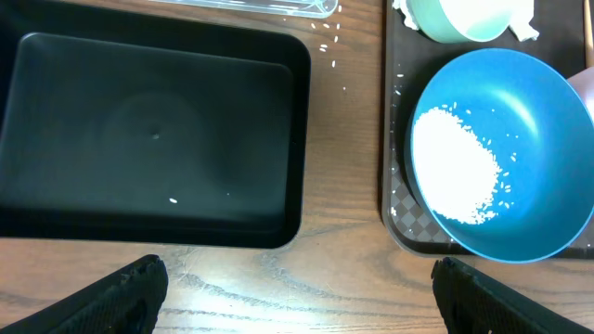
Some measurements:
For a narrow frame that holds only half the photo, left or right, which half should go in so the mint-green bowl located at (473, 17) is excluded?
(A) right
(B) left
(B) left
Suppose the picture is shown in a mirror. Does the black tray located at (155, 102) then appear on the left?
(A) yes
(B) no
(B) no
